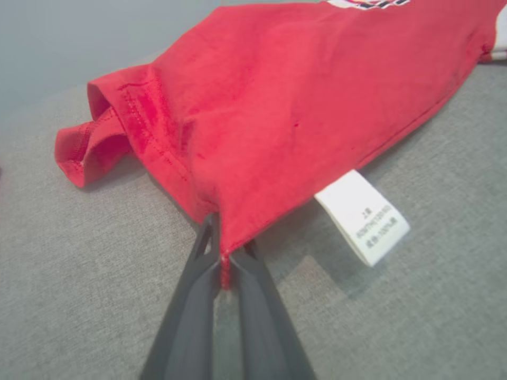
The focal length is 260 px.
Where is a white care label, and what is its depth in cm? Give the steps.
Location: (385, 223)
Edge pixels: (338, 179), (390, 249)
Size in pixels = √((390 - 338)² + (249 - 179)²) = 87 px
Real size ≈ 3.2 cm
Distance from the camera = focal length · real size / size in pixels = 260 · 3.2 / 87 = 9.6 cm
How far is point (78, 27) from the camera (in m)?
0.515
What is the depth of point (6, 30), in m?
0.469
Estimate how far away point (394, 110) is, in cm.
13.4
